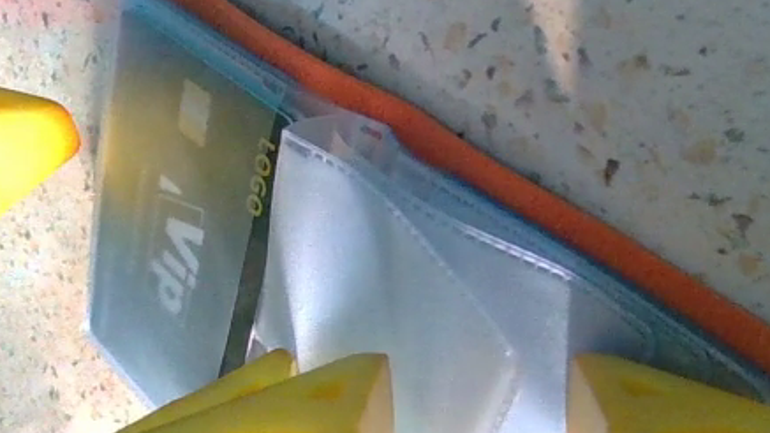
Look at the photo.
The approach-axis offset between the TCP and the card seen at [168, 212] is two inches.
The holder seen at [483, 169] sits four inches from the camera.
